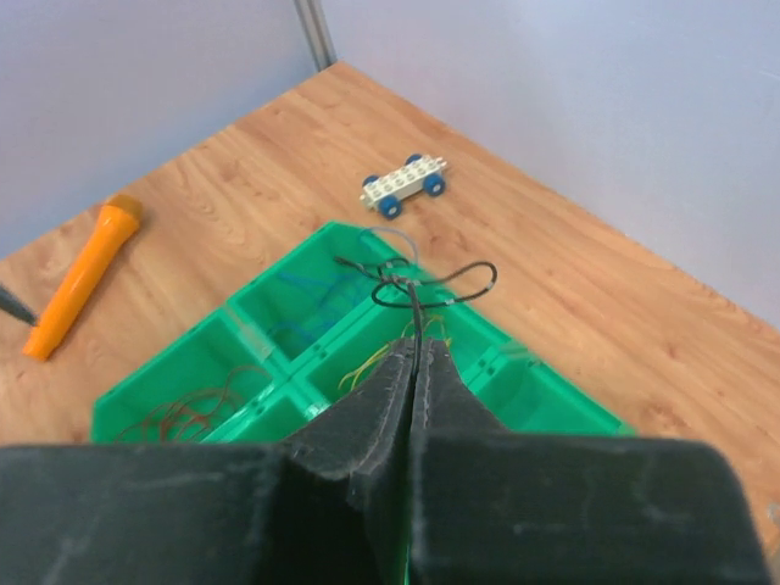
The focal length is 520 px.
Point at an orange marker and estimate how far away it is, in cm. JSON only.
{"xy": [122, 210], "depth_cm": 67.4}
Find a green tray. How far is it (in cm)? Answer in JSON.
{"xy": [297, 329], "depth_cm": 58.0}
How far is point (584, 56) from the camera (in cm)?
49.0
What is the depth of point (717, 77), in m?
0.403
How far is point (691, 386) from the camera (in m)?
0.487
